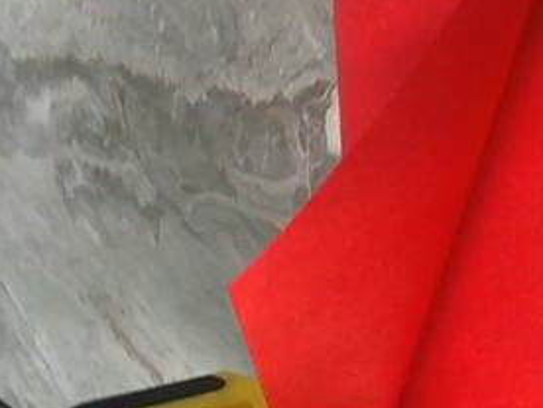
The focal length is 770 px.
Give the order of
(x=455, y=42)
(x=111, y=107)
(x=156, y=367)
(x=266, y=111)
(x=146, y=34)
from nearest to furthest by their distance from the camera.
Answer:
(x=455, y=42) → (x=266, y=111) → (x=146, y=34) → (x=111, y=107) → (x=156, y=367)

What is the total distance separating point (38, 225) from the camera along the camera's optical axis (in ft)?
1.406

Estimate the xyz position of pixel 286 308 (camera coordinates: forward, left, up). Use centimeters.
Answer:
(15.7, -0.3, -2.1)

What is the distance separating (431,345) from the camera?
0.175 m

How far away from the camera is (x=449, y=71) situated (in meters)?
0.135

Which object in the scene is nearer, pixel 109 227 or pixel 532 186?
pixel 532 186

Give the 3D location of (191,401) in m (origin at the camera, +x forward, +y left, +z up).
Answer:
(0.199, 0.019, -0.049)

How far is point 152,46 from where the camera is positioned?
0.900ft

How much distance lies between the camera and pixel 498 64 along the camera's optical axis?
0.135 m

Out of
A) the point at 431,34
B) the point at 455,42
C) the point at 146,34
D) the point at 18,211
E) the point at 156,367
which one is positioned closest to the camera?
the point at 455,42

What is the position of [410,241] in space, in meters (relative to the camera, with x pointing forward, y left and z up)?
(0.152, -0.028, -0.007)

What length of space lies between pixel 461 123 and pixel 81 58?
221 mm

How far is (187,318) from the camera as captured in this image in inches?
12.07

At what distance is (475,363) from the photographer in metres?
0.169

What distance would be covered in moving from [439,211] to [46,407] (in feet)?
1.366

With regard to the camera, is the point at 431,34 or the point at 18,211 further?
the point at 18,211

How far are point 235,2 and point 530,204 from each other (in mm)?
115

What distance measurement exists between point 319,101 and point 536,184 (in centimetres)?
7.4

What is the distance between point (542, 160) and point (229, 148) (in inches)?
4.91

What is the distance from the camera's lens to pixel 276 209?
235 mm

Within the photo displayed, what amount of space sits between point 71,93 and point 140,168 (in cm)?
6.2

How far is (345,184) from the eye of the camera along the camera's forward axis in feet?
0.471
